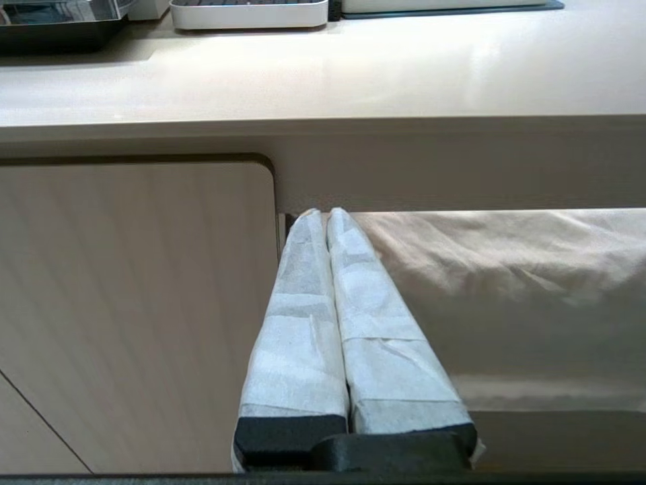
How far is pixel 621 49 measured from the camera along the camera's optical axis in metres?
0.487

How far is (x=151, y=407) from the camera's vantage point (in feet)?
2.180

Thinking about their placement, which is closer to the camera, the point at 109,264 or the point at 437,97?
the point at 437,97

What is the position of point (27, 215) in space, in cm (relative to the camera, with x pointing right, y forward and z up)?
(-28.1, 39.5, 2.6)

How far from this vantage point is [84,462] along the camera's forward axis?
0.806 m

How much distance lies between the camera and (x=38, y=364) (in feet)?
1.866

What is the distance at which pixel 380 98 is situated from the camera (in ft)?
1.273

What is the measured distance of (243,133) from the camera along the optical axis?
361 millimetres

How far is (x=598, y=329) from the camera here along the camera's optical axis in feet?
2.355

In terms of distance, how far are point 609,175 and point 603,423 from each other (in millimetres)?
583

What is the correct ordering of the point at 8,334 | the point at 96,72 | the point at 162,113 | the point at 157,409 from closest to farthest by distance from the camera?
the point at 162,113 < the point at 96,72 < the point at 8,334 < the point at 157,409

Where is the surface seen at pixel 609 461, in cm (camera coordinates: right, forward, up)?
(57.8, 92.4, -44.3)

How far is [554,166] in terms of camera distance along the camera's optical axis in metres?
0.410

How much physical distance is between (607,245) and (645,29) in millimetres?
312

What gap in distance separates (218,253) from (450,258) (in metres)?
0.397

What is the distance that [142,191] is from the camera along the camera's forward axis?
0.384 metres

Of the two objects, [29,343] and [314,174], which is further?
[29,343]

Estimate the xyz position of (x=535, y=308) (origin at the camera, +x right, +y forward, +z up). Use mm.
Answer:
(329, 705, -103)

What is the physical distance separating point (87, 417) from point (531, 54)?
79.8cm

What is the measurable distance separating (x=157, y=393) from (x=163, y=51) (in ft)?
1.538

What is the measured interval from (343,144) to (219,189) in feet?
0.380

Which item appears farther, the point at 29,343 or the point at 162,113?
the point at 29,343

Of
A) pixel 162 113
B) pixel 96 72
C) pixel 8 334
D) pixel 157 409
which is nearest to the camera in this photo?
pixel 162 113
